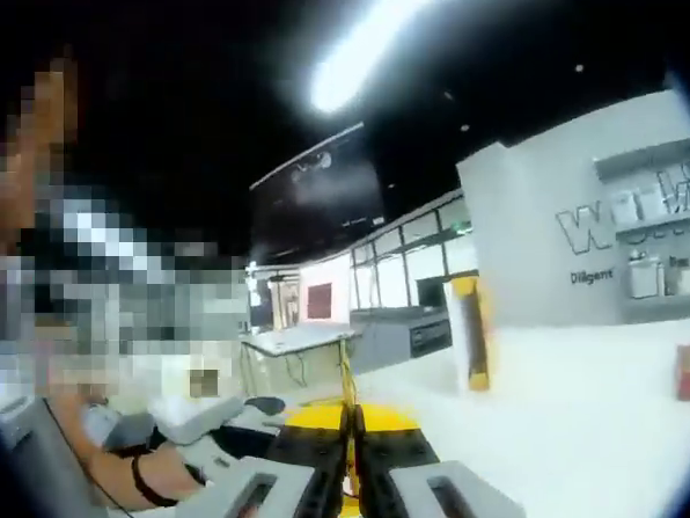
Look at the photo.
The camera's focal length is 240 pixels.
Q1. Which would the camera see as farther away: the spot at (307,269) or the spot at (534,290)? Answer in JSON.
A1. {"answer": "spot at (534,290)"}

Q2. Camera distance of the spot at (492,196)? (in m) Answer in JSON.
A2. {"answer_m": 2.46}

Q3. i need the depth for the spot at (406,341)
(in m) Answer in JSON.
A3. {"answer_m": 2.27}

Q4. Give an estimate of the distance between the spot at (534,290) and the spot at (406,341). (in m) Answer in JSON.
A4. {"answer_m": 1.49}

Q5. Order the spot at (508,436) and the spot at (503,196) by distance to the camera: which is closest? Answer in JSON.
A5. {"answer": "spot at (508,436)"}

